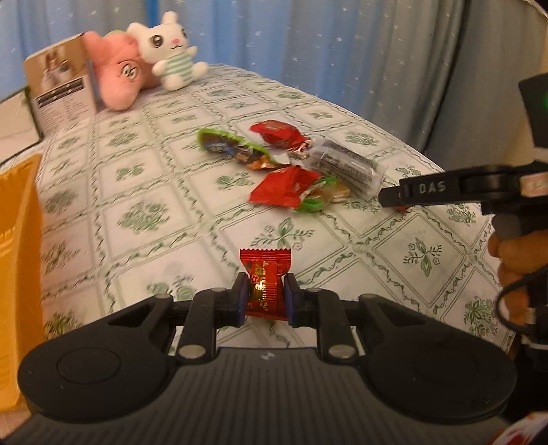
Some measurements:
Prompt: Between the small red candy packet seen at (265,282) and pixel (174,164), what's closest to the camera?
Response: The small red candy packet seen at (265,282).

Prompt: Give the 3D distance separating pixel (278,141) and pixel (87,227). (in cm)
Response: Around 22.9 centimeters.

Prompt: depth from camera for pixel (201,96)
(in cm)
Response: Around 44.2 centimeters.

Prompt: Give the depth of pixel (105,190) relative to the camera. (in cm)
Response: Around 24.9 centimeters.

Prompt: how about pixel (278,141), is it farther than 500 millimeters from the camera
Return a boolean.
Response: False

